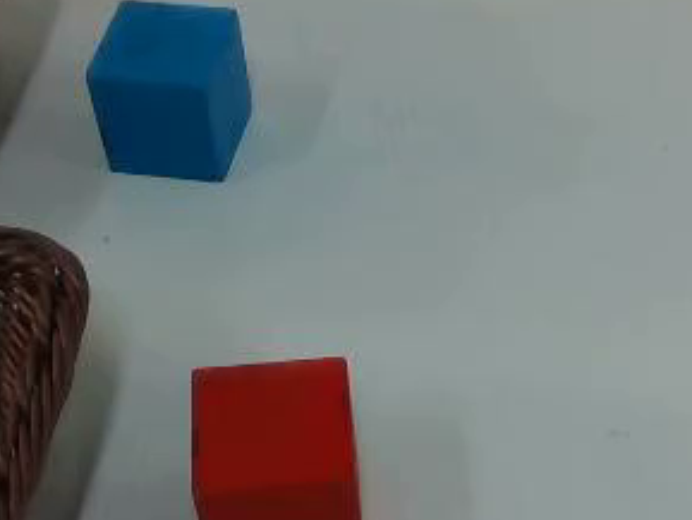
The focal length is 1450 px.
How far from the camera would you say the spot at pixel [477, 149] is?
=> That's 60.4 centimeters.
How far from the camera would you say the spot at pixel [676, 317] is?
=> That's 52.9 centimeters.
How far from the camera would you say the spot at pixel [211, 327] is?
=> That's 54.1 centimeters.
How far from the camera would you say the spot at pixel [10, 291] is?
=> That's 48.1 centimeters.
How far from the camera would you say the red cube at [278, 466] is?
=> That's 43.0 centimeters.
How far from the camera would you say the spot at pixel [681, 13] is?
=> That's 66.0 centimeters.
